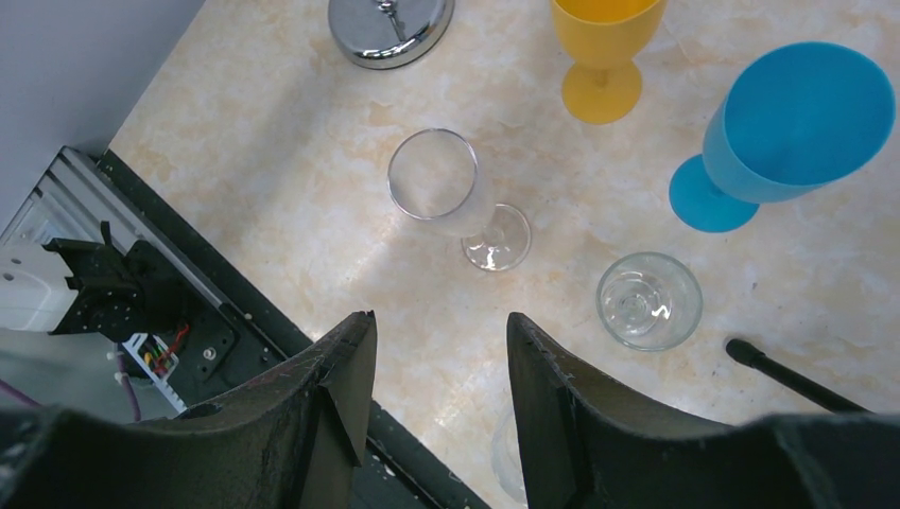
Measured from the fingertips, the yellow goblet at 604,27 is 24cm away.
The sideways correction needed to align the end effector with the black rod at 742,350 is 24cm right.
The distance from the fingertips to the blue goblet at 801,122 is 30cm.
Along where the gripper points, the separation between its tips and the black rod at 742,350 is 10cm.
